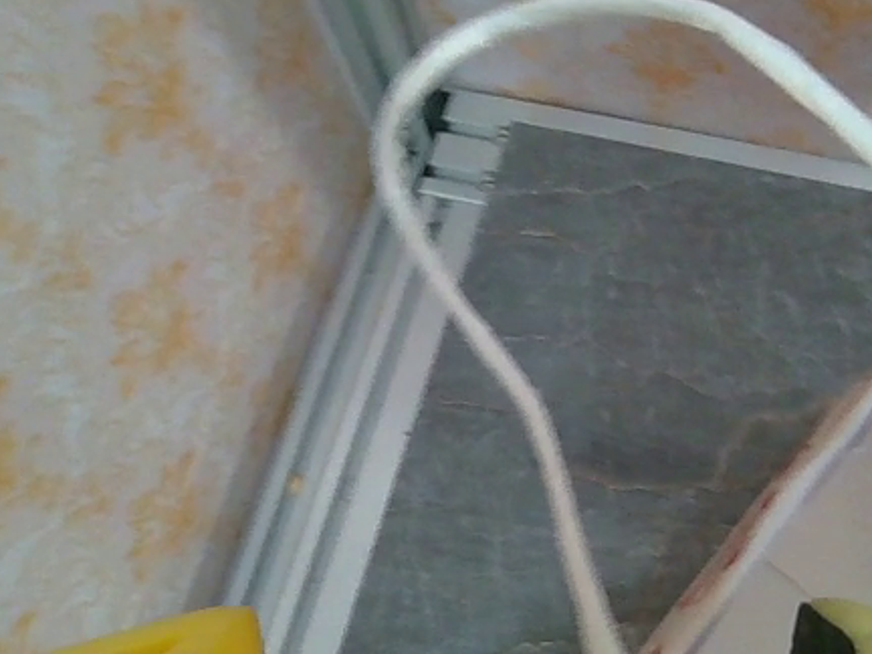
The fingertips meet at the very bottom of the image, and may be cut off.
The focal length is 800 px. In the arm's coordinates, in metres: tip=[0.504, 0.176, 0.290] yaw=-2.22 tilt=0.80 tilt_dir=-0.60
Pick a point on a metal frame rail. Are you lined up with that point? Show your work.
Metal frame rail: at (350, 449)
Going straight down, the gripper lands at: (563, 636)
Gap right in the picture ≈ -0.102 m
Gap up in the picture ≈ 0.087 m
Picture right, in the arm's axes = (cos(yaw), sin(yaw)) = (cos(-2.22), sin(-2.22)) = (-0.605, -0.797)
Picture up, in the arm's axes = (-sin(yaw), cos(yaw)) = (0.797, -0.605)
Move = gap right × picture right + gap up × picture up = -0.102 × (-0.605, -0.797) + 0.087 × (0.797, -0.605) = (0.131, 0.029) m
New position = tip + move = (0.504, 0.176) + (0.131, 0.029) = (0.635, 0.205) m
Distance to move = √(0.131² + 0.029²) = 0.134 m
Lined up (within 0.02 m)? 0.134 ≥ 0.02, so no
